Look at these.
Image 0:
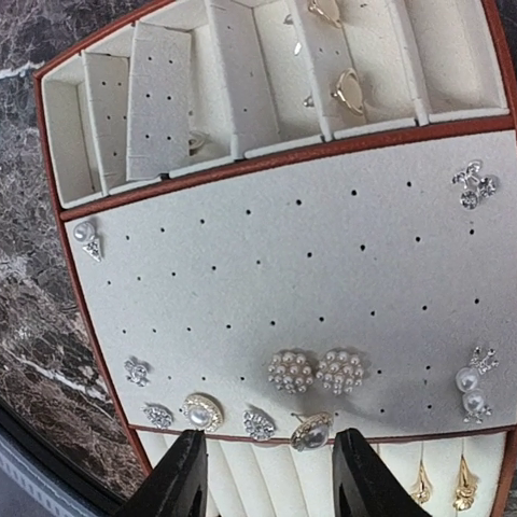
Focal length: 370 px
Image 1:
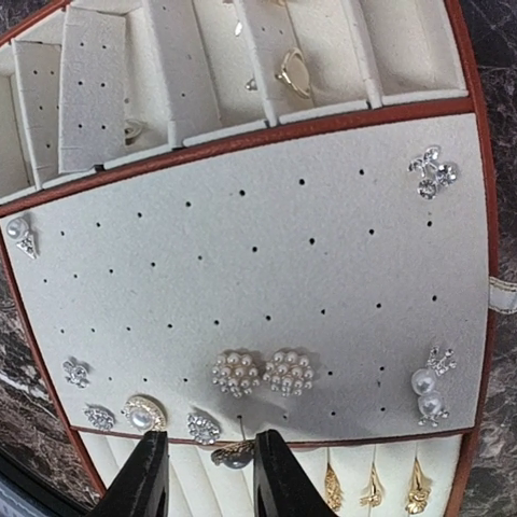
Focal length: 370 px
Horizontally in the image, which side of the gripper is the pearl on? Right.
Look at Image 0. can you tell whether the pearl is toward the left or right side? Right.
